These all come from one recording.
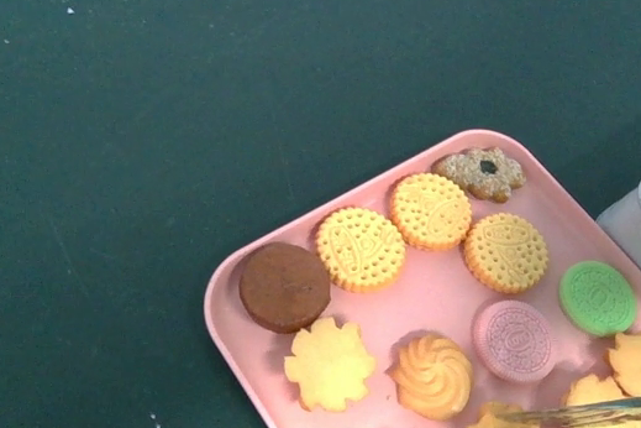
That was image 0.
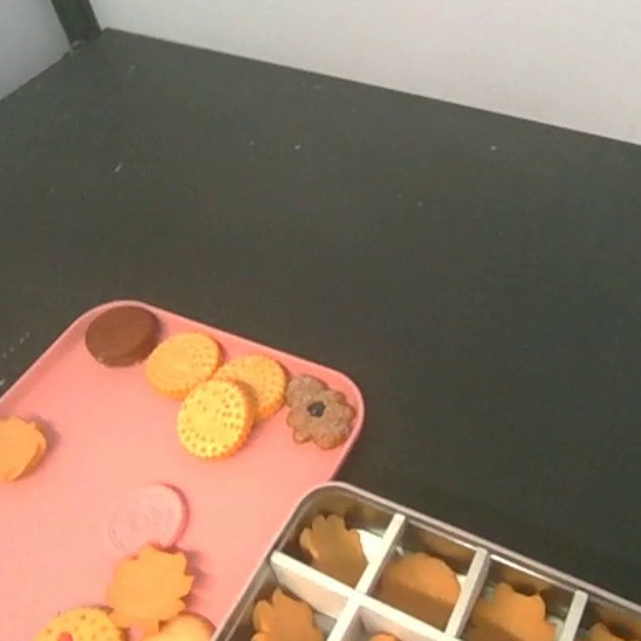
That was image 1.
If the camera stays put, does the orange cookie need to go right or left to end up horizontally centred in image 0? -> left
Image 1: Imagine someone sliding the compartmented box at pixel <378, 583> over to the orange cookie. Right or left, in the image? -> left
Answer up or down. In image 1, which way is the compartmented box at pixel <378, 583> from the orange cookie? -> down
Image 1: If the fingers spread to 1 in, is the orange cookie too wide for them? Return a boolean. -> true
